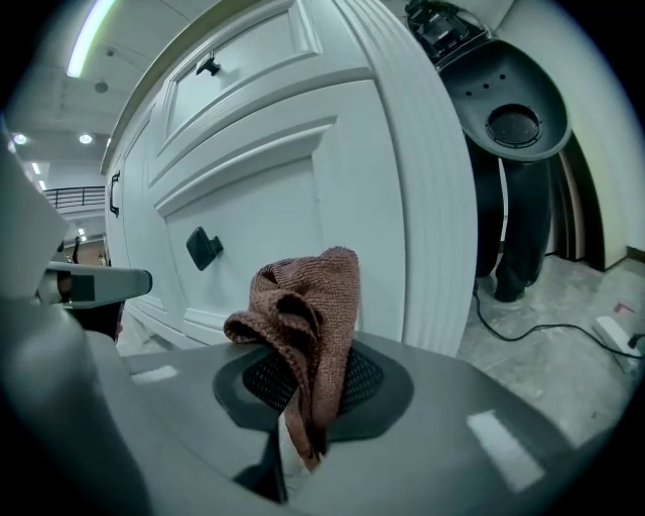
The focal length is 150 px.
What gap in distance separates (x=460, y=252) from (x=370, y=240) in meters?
0.060

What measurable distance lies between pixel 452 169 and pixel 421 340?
11.8cm

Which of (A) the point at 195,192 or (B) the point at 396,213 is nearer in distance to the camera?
(B) the point at 396,213

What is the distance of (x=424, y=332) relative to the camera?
9.1cm

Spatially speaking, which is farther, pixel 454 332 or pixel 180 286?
pixel 180 286

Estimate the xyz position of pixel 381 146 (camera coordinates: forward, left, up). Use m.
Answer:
(0.074, -0.035, 0.061)

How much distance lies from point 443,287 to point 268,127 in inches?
6.31

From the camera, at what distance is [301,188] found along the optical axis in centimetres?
9.3

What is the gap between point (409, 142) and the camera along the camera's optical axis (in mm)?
69

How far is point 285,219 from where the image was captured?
0.100 m

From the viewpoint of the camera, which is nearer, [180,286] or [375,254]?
[375,254]

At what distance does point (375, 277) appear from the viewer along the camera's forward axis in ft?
0.304

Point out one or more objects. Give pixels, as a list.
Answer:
- cloth (307, 302)
- dark stand (513, 122)

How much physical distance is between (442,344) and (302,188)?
15.6 centimetres

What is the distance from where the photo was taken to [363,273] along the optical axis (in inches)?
3.69

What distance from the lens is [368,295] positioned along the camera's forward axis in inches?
3.79

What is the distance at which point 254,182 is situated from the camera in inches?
3.92

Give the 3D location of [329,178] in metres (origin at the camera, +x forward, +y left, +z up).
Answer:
(0.086, -0.005, 0.044)
